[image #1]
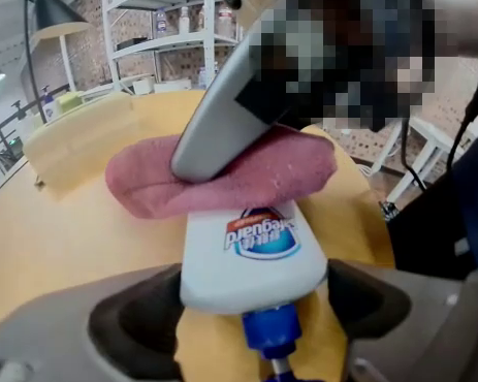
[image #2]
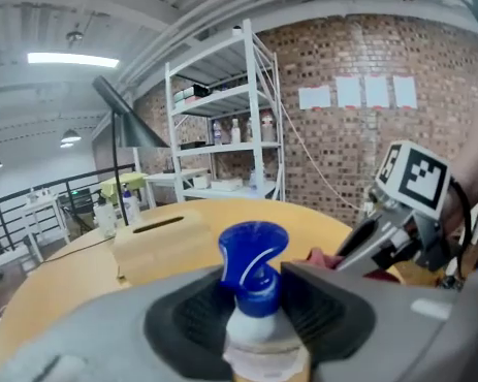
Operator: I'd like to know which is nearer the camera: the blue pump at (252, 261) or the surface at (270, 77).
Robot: The blue pump at (252, 261).
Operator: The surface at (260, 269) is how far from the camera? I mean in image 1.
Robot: About 6.8 cm.
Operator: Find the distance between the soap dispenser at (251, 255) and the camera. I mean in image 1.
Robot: Estimated at 7.3 cm.
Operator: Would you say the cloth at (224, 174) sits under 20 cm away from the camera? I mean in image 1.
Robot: yep
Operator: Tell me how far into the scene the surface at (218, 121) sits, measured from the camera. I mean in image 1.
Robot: Roughly 7.4 cm from the viewpoint.
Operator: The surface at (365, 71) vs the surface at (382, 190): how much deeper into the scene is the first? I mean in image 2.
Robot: 75.8 cm.
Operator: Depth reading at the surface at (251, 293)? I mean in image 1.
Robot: It's roughly 6.3 cm from the lens.
